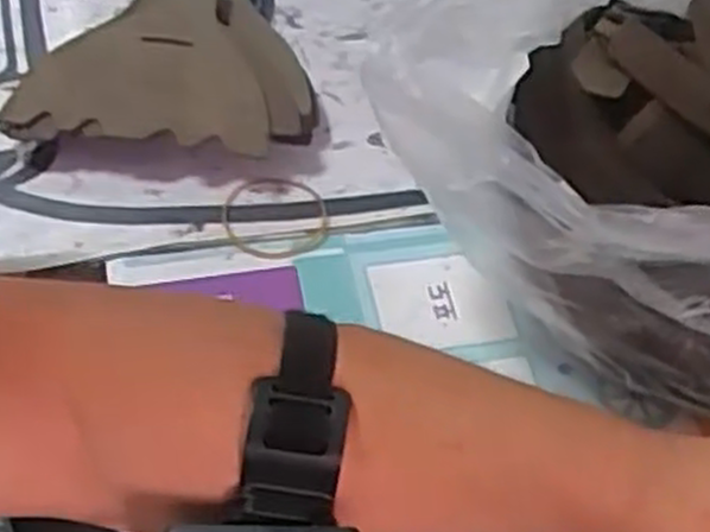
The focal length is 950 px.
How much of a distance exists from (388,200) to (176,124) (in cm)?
12.4

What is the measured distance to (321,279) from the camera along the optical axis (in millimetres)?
509

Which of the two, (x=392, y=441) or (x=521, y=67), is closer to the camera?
(x=392, y=441)

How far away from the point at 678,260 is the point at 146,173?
0.297 m

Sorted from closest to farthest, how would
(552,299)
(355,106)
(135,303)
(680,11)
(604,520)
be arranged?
(604,520), (135,303), (552,299), (680,11), (355,106)

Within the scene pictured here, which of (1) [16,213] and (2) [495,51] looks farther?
(1) [16,213]

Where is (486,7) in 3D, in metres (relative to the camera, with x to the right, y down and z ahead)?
(0.059, -0.113, 0.434)

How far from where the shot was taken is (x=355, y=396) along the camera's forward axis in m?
0.356

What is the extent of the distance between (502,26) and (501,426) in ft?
0.612

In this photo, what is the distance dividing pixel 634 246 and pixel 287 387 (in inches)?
6.32

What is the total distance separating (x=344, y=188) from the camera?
1.766 ft

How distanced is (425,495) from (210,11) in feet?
1.231

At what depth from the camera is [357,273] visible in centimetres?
50.6

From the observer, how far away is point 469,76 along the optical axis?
45.9 centimetres

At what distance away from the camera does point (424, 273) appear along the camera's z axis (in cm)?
50.3

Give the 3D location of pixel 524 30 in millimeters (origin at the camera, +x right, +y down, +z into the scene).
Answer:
(76, -104, 434)

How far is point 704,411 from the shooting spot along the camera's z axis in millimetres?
415

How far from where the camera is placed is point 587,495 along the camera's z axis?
1.094ft

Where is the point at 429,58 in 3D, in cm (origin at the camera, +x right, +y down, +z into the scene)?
(3.5, -9.3, 44.6)

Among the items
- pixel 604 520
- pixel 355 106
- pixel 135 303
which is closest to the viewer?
pixel 604 520

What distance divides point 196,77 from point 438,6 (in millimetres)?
185

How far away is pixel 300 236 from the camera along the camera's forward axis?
52.2 centimetres

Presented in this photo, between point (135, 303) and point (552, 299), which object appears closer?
point (135, 303)
